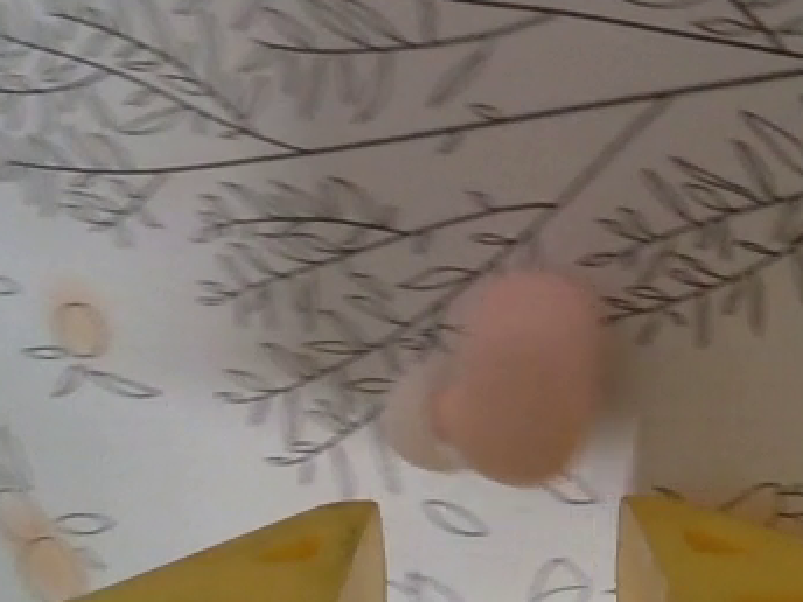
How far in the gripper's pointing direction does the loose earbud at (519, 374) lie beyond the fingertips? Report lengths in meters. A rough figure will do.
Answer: 0.01m.
